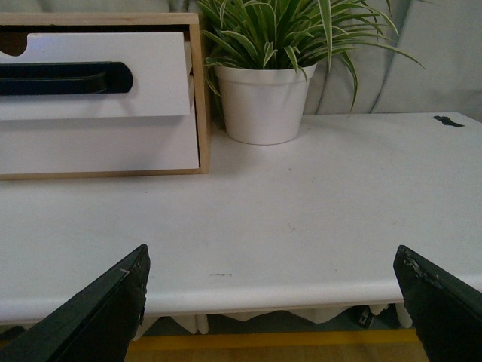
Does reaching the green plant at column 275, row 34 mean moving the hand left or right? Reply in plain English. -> The answer is right.
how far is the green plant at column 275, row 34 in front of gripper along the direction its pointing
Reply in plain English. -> 43.0 cm.
